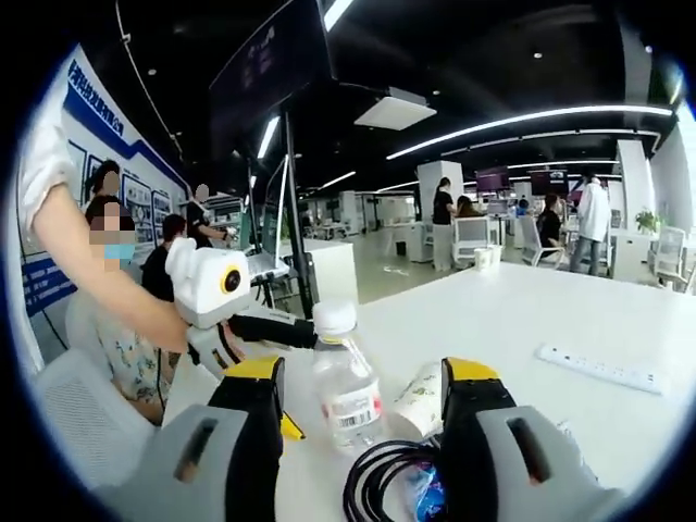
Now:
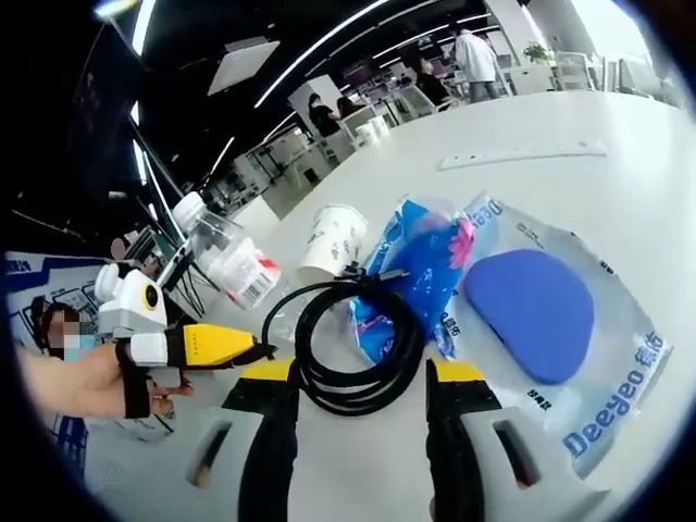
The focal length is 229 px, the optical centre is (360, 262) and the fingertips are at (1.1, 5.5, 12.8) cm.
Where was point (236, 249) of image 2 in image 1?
[361, 388]
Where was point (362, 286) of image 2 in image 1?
[437, 450]
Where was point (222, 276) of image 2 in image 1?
[333, 402]
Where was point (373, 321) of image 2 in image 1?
[430, 485]
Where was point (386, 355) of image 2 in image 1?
[428, 516]
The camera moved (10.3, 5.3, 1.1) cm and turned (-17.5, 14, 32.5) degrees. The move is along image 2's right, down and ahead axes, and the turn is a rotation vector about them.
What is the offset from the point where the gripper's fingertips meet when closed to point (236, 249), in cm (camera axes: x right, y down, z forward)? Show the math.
Match in image 1: (361, 388)
Lens distortion: too large to triangulate
Depth: about 17.1 cm
Right of the camera: about -10.3 cm
Down from the camera: about -1.1 cm
From the fingertips = (right, down, depth) - fingertips = (-10.3, -1.1, 17.1) - (1.1, 5.5, 12.8) = (-11.4, -6.6, 4.3) cm
Is that point where the fingertips would close? no
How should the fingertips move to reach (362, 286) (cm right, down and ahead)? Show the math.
Match in image 1: (437, 450)
Lens distortion: too large to triangulate
Depth: about 17.9 cm
Right of the camera = (x - centre x) * depth / focal length = (362 - 360) * 17.9 / 229 = 0.2 cm
Down from the camera = (y - centre y) * depth / focal length = (286 - 262) * 17.9 / 229 = 1.9 cm
From the fingertips = (right, down, depth) - fingertips = (0.2, 1.9, 17.9) - (1.1, 5.5, 12.8) = (-0.9, -3.6, 5.1) cm
Is that point where the fingertips would close? no
